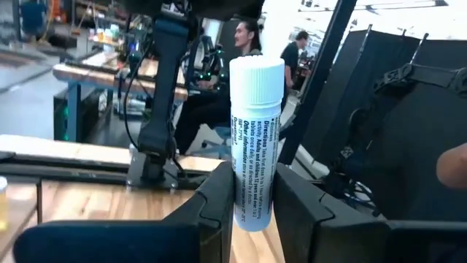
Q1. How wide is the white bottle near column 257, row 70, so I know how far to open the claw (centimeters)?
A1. 1.8 centimetres

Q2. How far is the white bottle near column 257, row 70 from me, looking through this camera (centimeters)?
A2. 7.6 centimetres

